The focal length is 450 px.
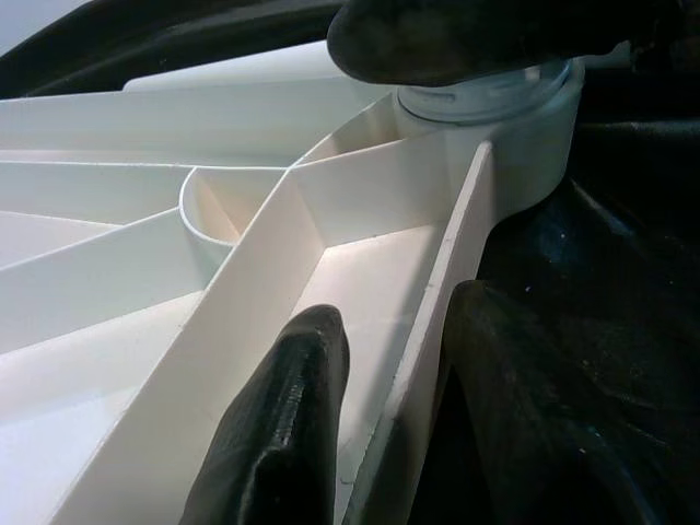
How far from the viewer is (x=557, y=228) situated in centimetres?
14.7

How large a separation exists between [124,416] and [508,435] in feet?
0.258

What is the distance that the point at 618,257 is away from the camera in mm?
131

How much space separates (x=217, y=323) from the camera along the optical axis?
4.65 inches

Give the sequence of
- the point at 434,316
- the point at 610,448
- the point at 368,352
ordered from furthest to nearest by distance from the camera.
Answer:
the point at 368,352 → the point at 434,316 → the point at 610,448

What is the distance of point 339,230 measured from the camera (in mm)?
170

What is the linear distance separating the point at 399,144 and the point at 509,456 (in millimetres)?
101

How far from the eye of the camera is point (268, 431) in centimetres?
6.1

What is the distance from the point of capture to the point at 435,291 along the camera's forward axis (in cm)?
8.9

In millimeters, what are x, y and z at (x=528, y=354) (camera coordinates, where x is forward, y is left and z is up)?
(70, -26, -13)

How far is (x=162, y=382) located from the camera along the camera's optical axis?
103 millimetres

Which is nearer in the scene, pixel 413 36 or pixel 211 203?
pixel 413 36

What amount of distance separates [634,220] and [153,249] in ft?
0.528

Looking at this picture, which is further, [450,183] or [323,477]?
[450,183]

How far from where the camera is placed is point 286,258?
15.1 centimetres

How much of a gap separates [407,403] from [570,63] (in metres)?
0.115

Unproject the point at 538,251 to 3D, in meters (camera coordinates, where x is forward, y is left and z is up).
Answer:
(0.143, -0.058, 0.006)

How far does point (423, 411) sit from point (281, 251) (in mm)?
79

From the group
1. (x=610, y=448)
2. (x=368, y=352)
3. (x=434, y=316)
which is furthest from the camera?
(x=368, y=352)

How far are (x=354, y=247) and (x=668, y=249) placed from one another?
9.8 centimetres

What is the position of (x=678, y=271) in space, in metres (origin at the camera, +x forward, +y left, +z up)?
(0.121, -0.086, 0.000)

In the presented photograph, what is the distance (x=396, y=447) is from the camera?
77mm

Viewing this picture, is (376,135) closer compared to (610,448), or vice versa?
(610,448)
